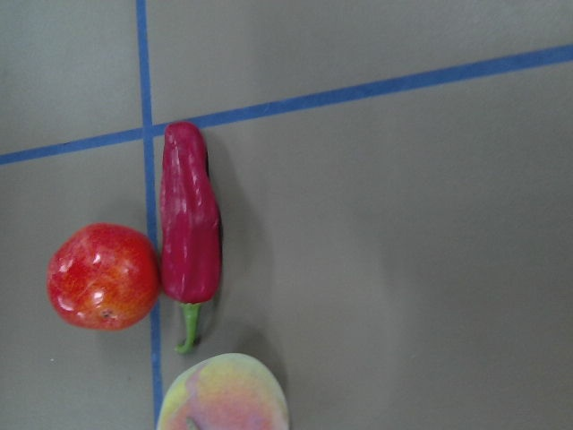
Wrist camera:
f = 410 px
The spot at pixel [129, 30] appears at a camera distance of 36.3 centimetres.
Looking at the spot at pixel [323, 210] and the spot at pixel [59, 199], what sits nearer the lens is the spot at pixel [323, 210].
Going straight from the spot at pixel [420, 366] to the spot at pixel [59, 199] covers 34.1 centimetres.
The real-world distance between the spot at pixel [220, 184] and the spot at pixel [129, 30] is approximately 16.8 centimetres.
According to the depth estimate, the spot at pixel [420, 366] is 26.5 centimetres from the camera.
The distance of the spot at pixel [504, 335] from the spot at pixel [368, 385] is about 9.2 centimetres.
